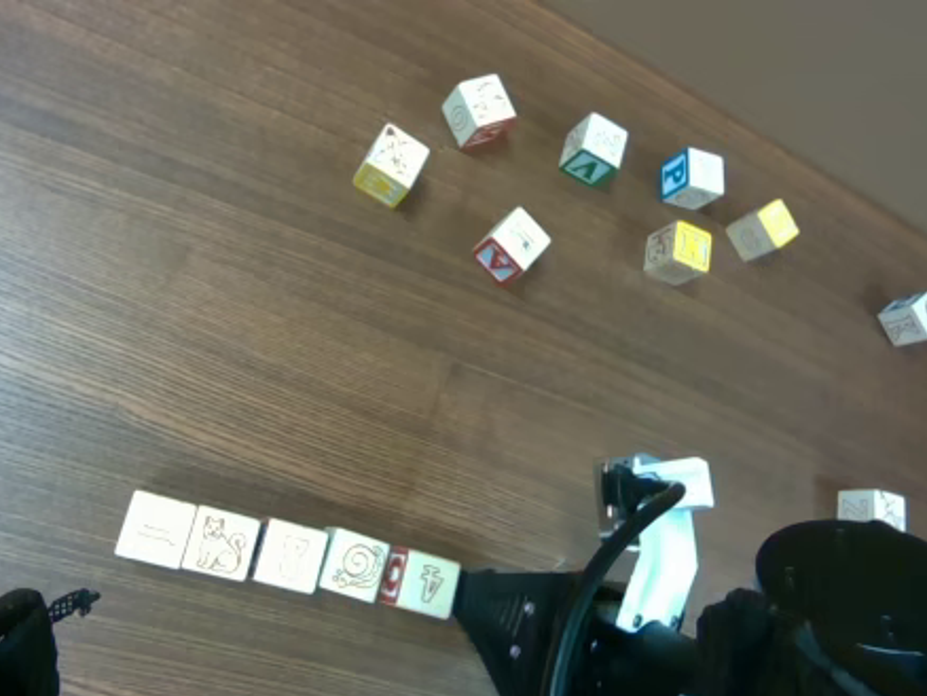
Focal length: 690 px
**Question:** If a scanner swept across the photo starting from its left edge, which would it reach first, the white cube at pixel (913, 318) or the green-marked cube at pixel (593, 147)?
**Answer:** the green-marked cube

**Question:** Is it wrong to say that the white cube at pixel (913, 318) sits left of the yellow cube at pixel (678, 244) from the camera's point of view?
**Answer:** yes

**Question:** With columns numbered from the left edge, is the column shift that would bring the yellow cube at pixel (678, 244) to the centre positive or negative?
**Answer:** negative

